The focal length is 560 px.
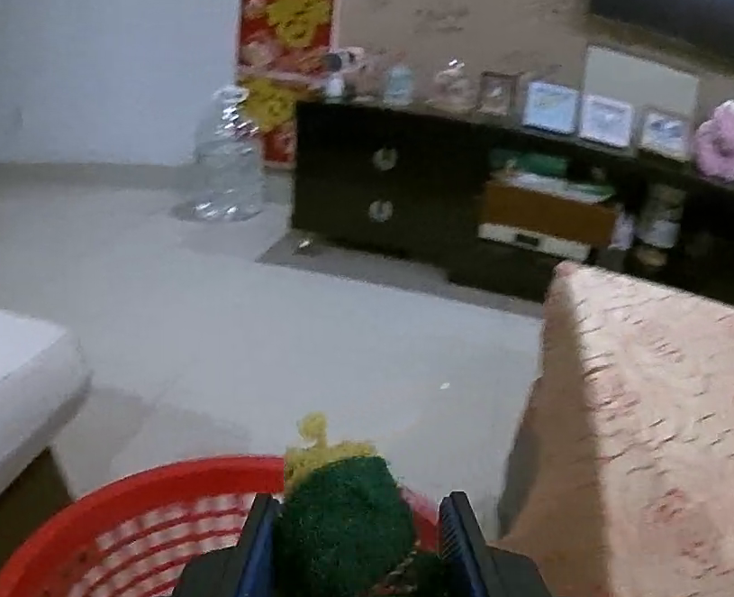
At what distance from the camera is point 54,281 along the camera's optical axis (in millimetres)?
1382

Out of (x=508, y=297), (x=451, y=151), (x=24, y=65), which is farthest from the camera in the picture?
(x=24, y=65)

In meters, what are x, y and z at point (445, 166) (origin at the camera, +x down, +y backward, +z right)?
(-0.339, -1.388, 0.198)

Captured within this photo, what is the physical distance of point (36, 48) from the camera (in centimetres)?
196.3

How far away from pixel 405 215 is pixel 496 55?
2.161 feet

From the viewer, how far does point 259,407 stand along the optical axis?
1000 mm

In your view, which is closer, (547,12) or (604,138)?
(604,138)

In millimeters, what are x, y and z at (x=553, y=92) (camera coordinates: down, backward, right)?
(-542, -1317, 475)

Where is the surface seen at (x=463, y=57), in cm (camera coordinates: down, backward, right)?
(-77.7, -165.1, 30.5)

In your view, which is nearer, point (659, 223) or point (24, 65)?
point (659, 223)

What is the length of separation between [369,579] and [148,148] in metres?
2.263

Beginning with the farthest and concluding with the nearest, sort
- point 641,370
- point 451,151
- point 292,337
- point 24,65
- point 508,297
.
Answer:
1. point 24,65
2. point 508,297
3. point 451,151
4. point 292,337
5. point 641,370

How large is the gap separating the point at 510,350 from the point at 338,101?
0.760m

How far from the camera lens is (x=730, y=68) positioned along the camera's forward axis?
1.392 m

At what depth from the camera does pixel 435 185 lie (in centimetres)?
141.1

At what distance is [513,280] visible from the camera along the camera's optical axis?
147.0cm

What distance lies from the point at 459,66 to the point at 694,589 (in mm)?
1352

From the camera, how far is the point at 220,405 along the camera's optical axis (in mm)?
996

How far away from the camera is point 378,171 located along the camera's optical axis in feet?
4.657

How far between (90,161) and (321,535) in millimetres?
2465

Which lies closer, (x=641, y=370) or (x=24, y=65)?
(x=641, y=370)

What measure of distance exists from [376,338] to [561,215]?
1.969 ft

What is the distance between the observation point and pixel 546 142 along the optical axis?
1298 mm
